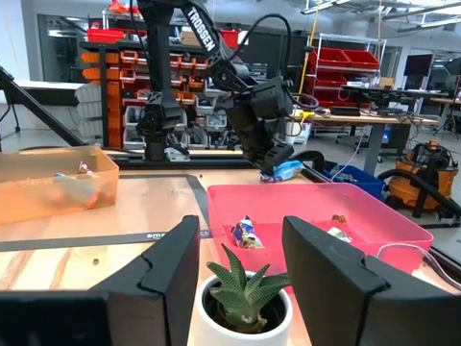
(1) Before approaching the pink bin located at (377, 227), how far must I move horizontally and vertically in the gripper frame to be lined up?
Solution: right 24.7 cm, down 18.9 cm
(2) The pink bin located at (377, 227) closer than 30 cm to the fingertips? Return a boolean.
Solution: false
